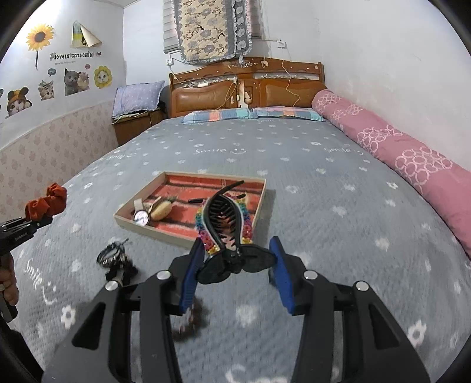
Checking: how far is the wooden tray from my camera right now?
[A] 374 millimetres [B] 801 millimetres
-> [A] 374 millimetres
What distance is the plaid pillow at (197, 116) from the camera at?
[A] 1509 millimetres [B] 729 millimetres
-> [A] 1509 millimetres
